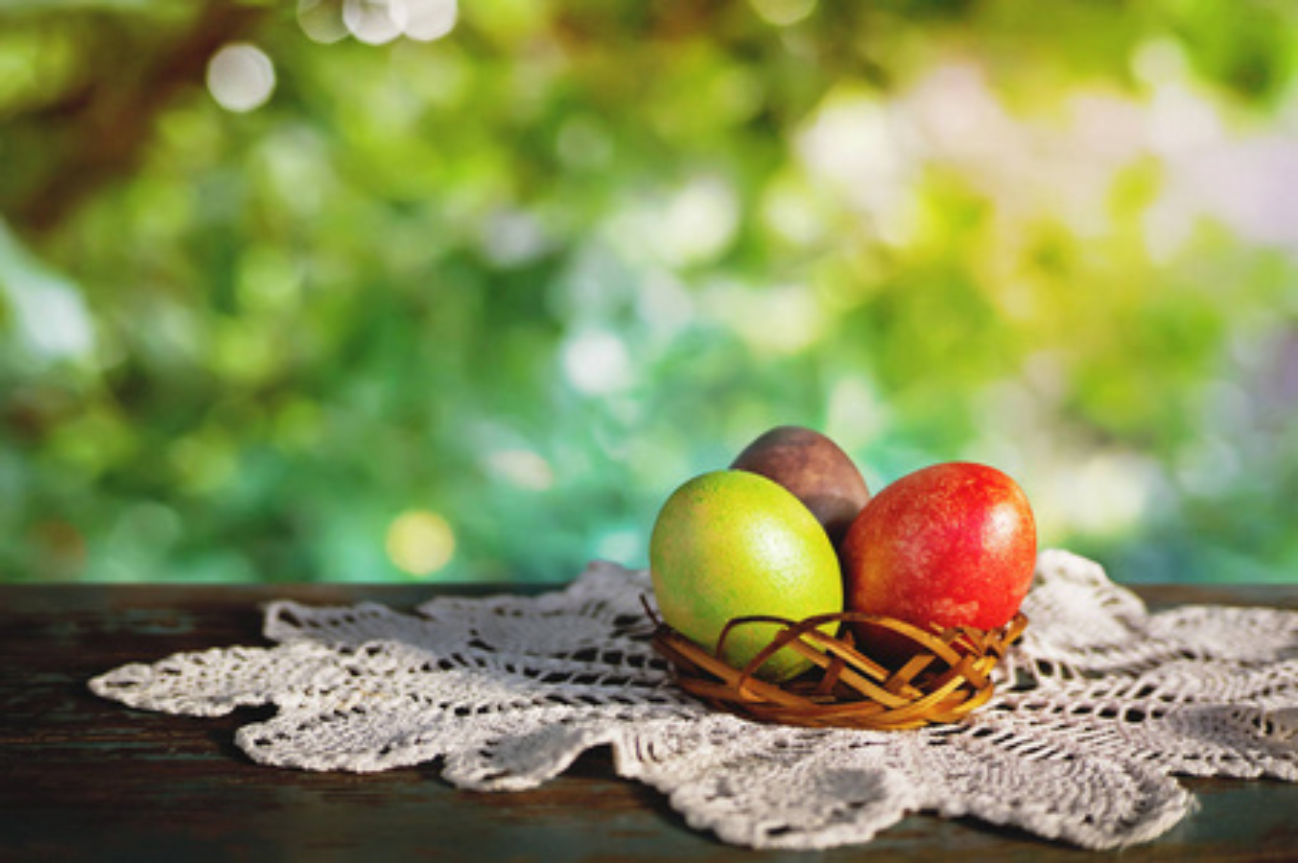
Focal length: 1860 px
- depth at the brown egg @ (810, 473) (centimetres): 51.1
- 3D dist the brown egg @ (810, 473) to the red egg @ (942, 550) (centimetres): 5.8
- estimated 3D distance, the surface at (959, 527) to the wicker basket @ (847, 674) (centimetres): 5.0
- the surface at (919, 579) camera depth (centimetres): 46.5
- sensor-to-red egg @ (942, 550) distance (centimetres): 46.4
- lens-to-wicker basket distance (centimetres): 44.3
